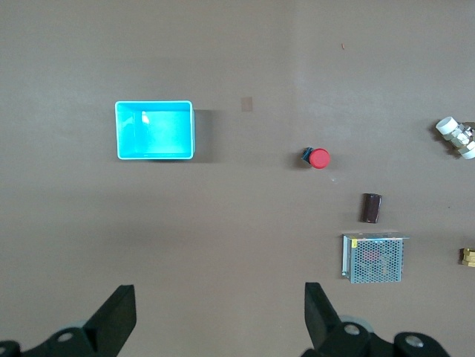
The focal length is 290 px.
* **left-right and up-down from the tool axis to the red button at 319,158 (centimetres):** 16.0 to the right, 7.3 up
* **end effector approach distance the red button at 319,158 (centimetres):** 38.7
